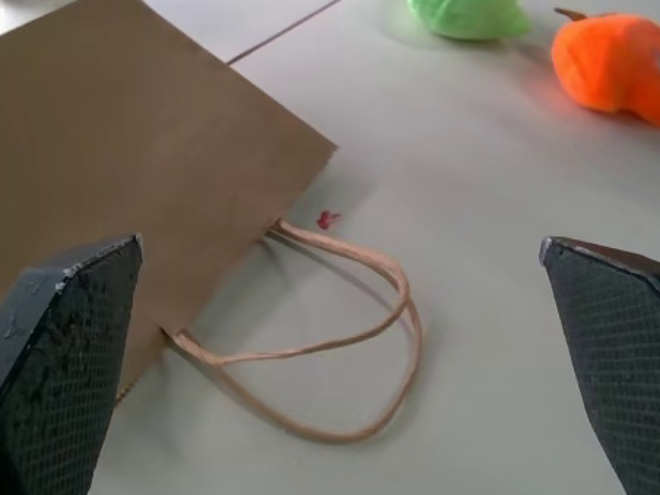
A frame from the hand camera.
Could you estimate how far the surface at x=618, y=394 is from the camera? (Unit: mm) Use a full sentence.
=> The z-distance from the camera to the surface at x=618, y=394 is 84 mm.
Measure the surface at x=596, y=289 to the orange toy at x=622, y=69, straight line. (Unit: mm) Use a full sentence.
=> The distance from the surface at x=596, y=289 to the orange toy at x=622, y=69 is 312 mm.
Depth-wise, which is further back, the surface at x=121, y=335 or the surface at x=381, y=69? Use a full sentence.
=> Ranking the surface at x=121, y=335 and the surface at x=381, y=69 by depth, the farther comes out as the surface at x=381, y=69.
